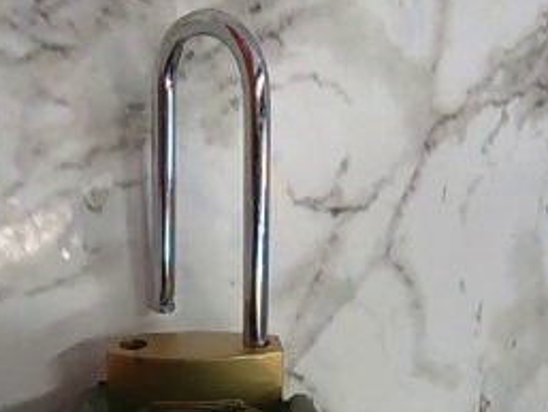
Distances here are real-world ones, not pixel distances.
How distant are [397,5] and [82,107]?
0.295ft

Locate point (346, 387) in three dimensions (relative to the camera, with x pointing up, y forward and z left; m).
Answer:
(-0.044, 0.202, -0.018)

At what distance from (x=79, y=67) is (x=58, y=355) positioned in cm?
4.9

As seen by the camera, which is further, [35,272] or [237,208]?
[237,208]

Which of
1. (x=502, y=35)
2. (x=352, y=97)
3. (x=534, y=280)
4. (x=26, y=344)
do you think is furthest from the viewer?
(x=534, y=280)

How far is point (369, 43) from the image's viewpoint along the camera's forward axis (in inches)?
7.67

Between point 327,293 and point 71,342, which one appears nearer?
point 71,342

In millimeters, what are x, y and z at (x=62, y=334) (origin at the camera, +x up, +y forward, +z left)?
(-22, 142, 37)

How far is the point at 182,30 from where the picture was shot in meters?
0.148

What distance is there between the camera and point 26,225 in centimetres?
13.6

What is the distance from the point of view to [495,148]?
0.786 ft

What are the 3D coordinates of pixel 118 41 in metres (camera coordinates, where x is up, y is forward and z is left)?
(0.028, 0.146, 0.027)

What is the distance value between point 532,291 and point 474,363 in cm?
3.6

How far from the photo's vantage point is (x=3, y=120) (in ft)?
0.431

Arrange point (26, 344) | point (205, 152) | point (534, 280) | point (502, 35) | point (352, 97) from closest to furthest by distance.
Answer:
point (26, 344) < point (205, 152) < point (352, 97) < point (502, 35) < point (534, 280)

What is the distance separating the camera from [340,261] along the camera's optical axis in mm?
195

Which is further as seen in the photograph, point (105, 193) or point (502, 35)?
point (502, 35)

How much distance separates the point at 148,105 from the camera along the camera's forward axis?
15.2cm

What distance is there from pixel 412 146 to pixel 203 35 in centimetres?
7.9

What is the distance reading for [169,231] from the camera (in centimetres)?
15.4

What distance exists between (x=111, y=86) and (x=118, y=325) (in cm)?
4.2

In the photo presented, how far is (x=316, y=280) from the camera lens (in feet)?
0.623
